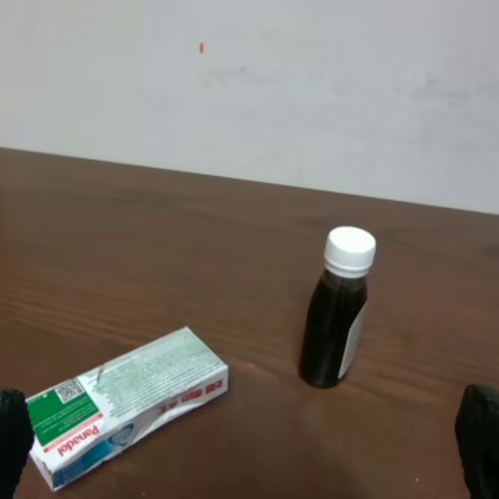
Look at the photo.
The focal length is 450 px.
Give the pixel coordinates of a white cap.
[349, 251]
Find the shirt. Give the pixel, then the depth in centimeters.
No shirt in this image
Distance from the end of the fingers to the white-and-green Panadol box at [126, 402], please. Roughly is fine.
19 cm
